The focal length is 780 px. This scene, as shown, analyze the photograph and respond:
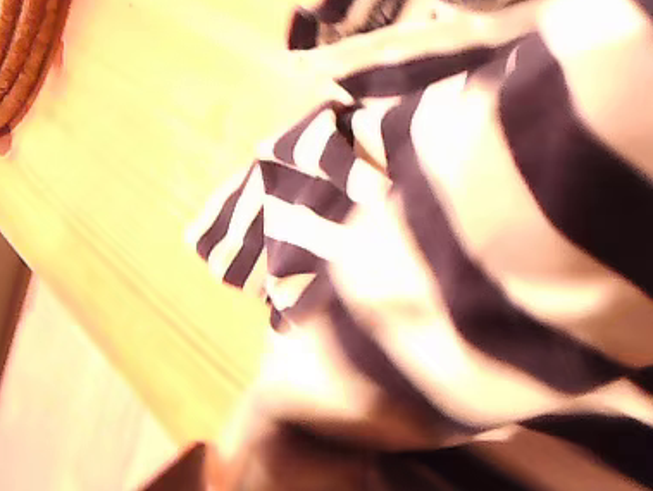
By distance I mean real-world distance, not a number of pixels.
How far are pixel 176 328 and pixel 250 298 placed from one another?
56 mm

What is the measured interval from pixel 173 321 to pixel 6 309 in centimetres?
208.1

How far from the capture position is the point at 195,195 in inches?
13.80

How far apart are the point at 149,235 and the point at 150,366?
2.51 inches

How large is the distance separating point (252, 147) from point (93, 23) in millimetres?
172

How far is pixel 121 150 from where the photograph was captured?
1.322 ft

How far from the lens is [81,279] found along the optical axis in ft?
1.392

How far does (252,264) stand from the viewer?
1.007ft

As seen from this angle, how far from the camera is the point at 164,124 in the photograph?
0.376 meters

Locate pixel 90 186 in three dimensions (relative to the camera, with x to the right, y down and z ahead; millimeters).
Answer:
(-130, -32, 426)

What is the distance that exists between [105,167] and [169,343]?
115 millimetres

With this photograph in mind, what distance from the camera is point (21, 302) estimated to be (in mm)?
2256

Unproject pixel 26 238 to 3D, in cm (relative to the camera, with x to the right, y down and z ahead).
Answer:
(-18.8, -0.5, 48.3)

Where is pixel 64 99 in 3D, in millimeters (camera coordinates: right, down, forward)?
(-154, -86, 458)

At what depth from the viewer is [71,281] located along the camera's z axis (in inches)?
17.05

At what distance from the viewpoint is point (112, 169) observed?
0.409 meters

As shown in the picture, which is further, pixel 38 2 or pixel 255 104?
pixel 38 2

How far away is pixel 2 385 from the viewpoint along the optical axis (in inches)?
92.80

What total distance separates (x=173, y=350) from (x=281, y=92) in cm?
12.6

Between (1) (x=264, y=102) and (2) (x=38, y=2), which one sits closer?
(1) (x=264, y=102)
